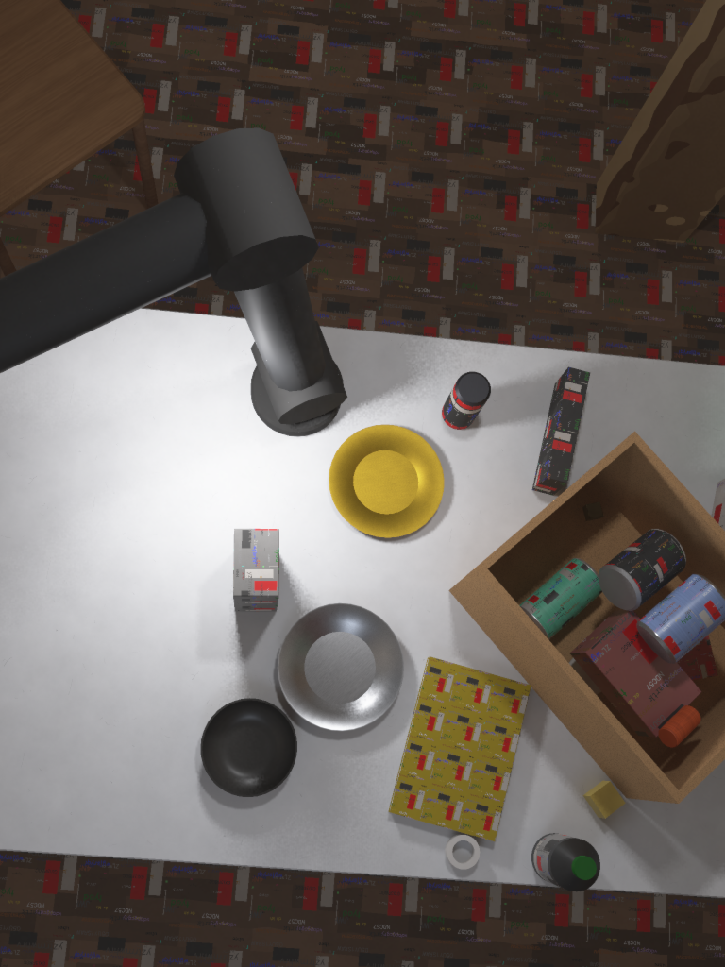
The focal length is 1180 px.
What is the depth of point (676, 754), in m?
1.69
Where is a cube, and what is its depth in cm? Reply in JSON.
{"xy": [604, 799], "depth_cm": 170.1}
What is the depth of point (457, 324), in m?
2.87
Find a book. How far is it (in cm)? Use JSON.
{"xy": [460, 749], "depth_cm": 171.7}
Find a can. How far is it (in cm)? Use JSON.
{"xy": [642, 569], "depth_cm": 162.0}
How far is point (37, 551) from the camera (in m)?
1.75
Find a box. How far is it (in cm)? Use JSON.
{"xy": [256, 569], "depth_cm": 159.5}
